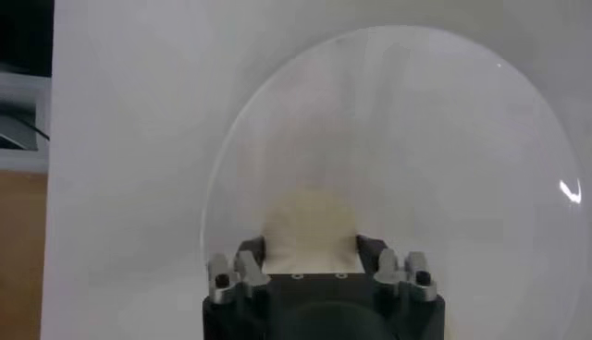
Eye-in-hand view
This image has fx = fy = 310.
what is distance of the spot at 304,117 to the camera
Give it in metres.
0.234
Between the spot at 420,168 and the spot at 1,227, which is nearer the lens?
spot at 420,168
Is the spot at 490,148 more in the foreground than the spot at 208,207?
Nope.
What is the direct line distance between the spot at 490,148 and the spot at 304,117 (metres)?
0.162
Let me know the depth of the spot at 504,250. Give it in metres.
0.263
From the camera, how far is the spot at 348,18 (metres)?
0.248
